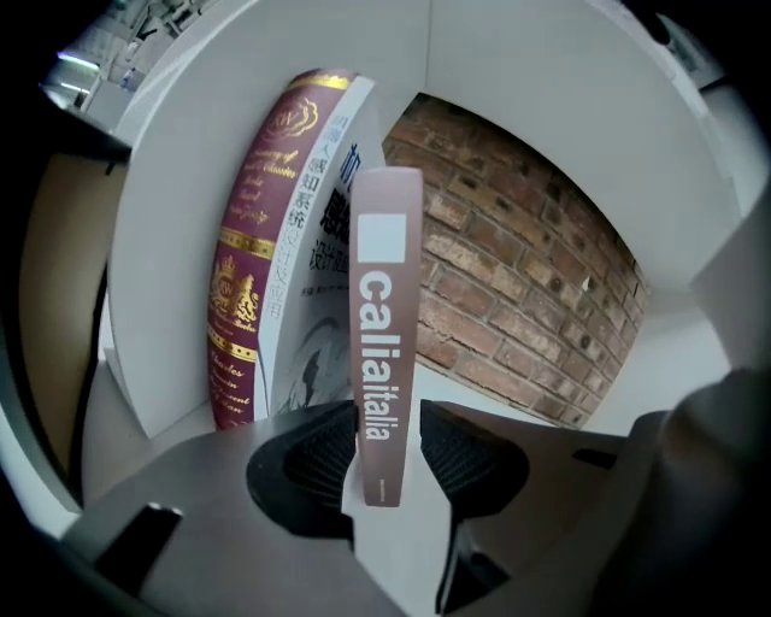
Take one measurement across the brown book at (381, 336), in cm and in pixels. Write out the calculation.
Real size ≈ 3.0 cm
Edges: (351, 336), (416, 338)
Apparent size = √((416 − 351)² + (338 − 336)²) = 65 px
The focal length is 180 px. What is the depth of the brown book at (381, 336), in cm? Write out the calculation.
Distance from the camera = focal length × real size ÷ apparent size = 180 × 3.0 ÷ 65 = 8.3 cm
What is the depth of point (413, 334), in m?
0.082
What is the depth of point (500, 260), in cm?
30.2
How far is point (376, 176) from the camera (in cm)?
6.7
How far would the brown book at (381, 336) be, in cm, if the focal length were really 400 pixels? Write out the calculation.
Distance from the camera = focal length × real size ÷ apparent size = 400 × 3.0 ÷ 65 = 18.5 cm
